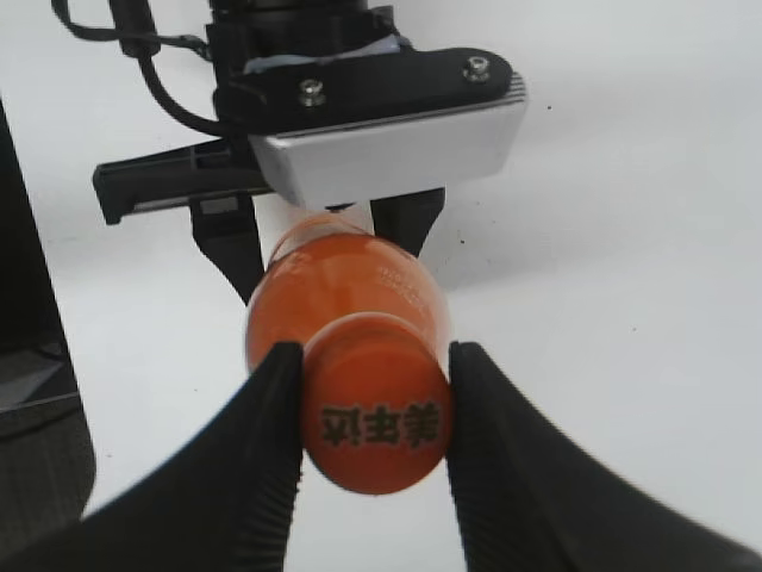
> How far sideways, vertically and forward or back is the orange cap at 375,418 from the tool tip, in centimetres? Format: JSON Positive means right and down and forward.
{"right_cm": -0.1, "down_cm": 0.0, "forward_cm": -1.0}
